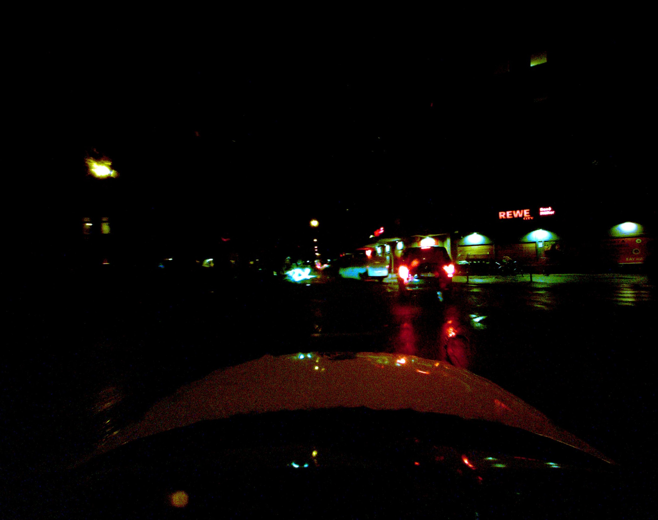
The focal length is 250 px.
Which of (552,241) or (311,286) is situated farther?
(552,241)

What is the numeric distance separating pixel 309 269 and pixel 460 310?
1248 inches

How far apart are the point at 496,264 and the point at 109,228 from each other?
136 ft

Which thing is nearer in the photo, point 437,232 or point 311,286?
point 311,286

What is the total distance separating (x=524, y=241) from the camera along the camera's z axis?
731 inches

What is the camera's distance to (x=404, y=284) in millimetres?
9017

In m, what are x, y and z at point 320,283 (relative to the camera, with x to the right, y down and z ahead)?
(-0.80, 1.54, 15.08)

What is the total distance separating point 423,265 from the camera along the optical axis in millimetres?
8910

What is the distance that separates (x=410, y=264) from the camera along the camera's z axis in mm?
9047

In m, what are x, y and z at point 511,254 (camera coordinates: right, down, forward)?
(12.82, -0.29, 17.78)

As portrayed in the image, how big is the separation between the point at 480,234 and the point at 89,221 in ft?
125

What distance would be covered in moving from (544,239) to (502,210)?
3529 mm

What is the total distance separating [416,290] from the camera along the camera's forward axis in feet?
29.2

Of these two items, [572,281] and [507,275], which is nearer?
[572,281]

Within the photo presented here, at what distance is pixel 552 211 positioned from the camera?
18.2m

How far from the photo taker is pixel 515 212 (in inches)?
675

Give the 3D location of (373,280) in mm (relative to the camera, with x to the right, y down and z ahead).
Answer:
(2807, 1539, 17256)

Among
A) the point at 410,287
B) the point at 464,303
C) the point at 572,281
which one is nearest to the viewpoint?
the point at 464,303

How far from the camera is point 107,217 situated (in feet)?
86.0

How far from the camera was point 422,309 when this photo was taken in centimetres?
871

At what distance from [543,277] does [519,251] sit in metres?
3.62

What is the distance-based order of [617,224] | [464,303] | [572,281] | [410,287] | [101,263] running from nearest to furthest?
[464,303] → [410,287] → [572,281] → [617,224] → [101,263]

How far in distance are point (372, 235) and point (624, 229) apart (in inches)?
789
